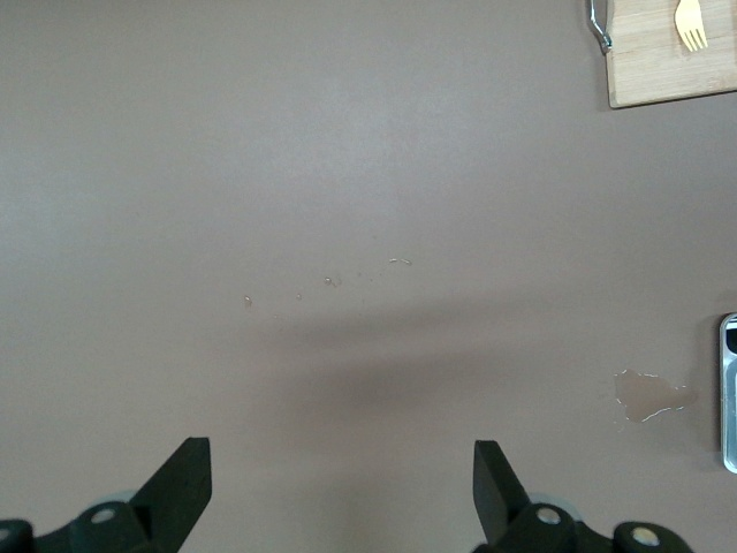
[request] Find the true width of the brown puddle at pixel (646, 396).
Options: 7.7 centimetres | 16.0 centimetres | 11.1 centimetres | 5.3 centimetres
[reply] 5.3 centimetres
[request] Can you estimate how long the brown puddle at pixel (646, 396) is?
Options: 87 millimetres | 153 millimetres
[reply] 87 millimetres
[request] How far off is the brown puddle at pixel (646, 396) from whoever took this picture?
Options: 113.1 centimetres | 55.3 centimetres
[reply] 55.3 centimetres
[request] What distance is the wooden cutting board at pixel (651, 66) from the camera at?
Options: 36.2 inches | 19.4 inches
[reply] 19.4 inches
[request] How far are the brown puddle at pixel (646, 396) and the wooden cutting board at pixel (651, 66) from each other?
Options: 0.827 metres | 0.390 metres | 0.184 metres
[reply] 0.390 metres
